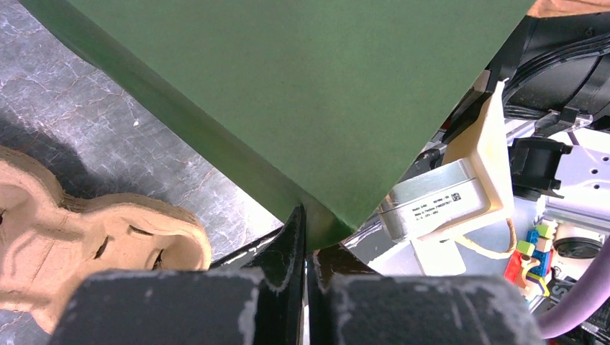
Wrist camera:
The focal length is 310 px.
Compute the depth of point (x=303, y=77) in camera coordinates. Roughly 10.8 cm
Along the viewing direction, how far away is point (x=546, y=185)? Roughly 40.4 cm
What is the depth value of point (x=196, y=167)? Roughly 30.7 cm
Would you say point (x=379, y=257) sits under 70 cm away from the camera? Yes
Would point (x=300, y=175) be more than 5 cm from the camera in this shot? Yes
